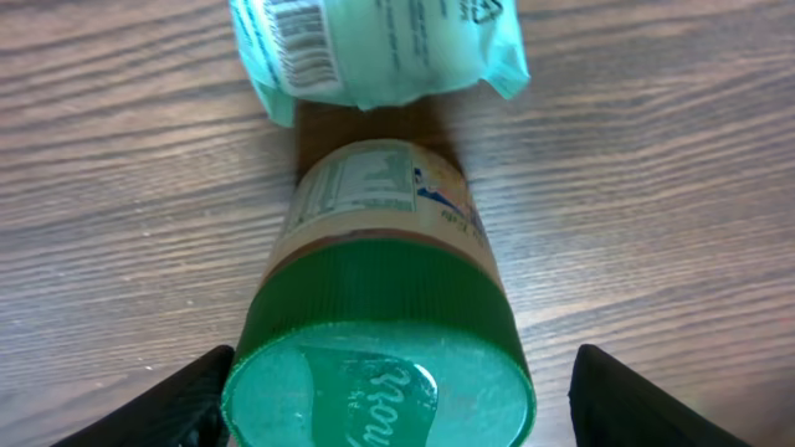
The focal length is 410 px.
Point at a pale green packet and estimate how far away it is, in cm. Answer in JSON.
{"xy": [374, 51], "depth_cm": 10.5}
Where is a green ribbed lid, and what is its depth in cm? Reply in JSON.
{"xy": [379, 374], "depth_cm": 7.7}
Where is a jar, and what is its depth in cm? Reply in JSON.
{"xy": [374, 236], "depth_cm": 8.6}
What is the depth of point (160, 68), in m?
0.125
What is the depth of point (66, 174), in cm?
14.4
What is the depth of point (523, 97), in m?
0.131
